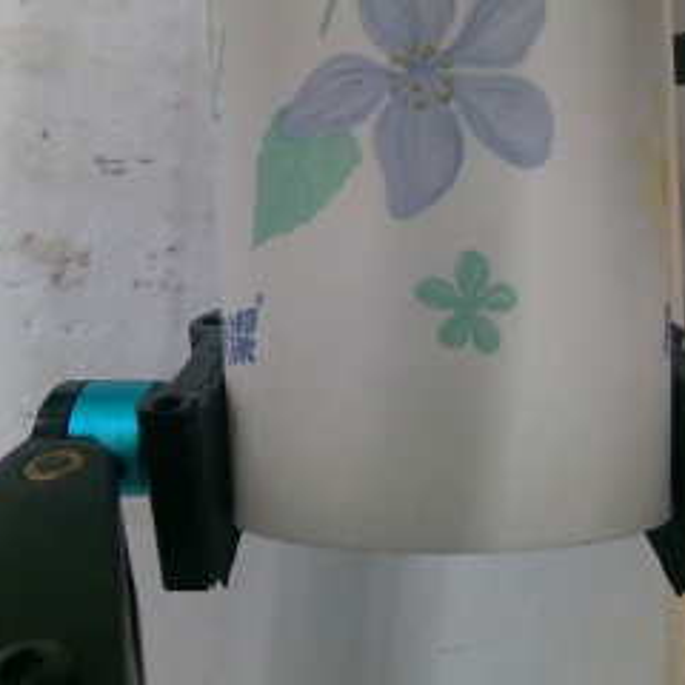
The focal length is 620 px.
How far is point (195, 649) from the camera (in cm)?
16.1
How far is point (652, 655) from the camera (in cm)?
17.0
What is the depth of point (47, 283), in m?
0.17
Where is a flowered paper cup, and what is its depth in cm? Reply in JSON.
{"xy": [443, 141], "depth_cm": 5.4}
